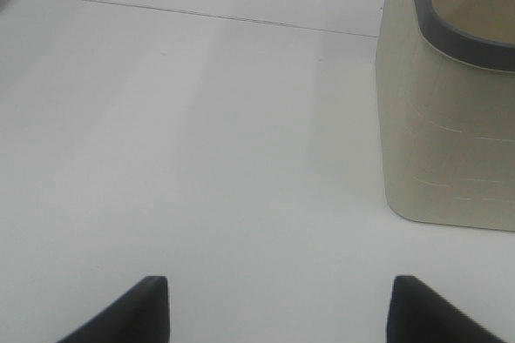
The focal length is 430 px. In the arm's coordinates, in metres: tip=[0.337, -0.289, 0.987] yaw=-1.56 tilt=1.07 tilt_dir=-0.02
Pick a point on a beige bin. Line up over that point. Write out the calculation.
Beige bin: pixel (462, 131)
Where the gripper would land: below the image
Error right in the image ~ 0.159 m
Error up in the image ~ 0.213 m
Image right, in the arm's axes = (cos(yaw), sin(yaw)) = (cos(-1.56), sin(-1.56)) = (0.011, -1.000)
Image up, in the arm's axes = (-sin(yaw), cos(yaw)) = (1.000, 0.011)
Move = error right * image right + error up * image up = 0.159 * (0.011, -1.000) + 0.213 * (1.000, 0.011) = (0.215, -0.157) m
Target = tip + move = (0.337, -0.289) + (0.215, -0.157) = (0.552, -0.446) m
Length of the move = sqrt(0.215**2 + (-0.157)**2) = 0.266 m
Lined up to begin with (within 0.02 m)? 0.266 >= 0.02, so no
